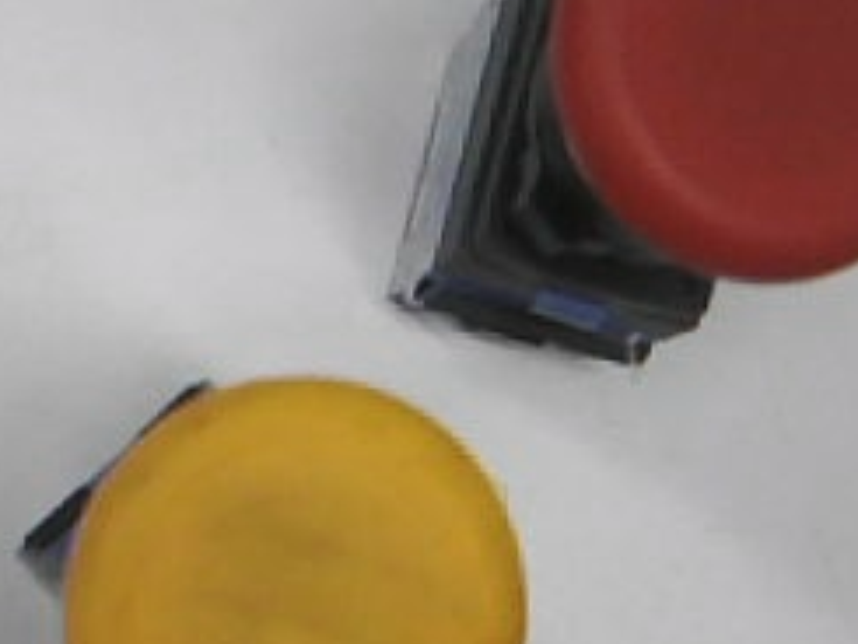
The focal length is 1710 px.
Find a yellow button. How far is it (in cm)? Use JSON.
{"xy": [292, 579], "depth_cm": 13.9}
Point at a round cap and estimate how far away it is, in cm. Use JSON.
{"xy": [761, 43], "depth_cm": 14.7}
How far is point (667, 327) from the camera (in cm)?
19.3
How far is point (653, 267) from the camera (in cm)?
18.2
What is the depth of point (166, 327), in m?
0.213
